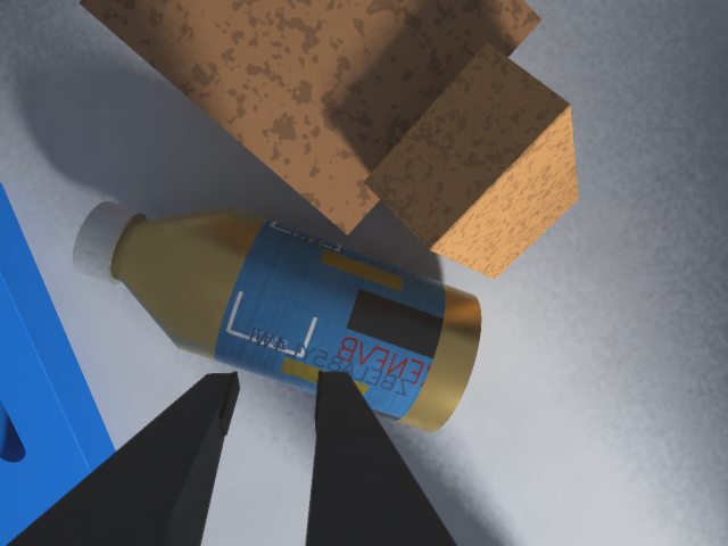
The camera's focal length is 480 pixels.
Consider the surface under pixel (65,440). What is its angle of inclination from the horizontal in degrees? 0 deg
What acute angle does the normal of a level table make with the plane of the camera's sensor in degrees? 72 deg
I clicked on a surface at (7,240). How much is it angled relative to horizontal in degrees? 90 deg
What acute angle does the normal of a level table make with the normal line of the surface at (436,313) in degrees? 54 deg
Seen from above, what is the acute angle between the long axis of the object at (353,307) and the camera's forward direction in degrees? 72 deg
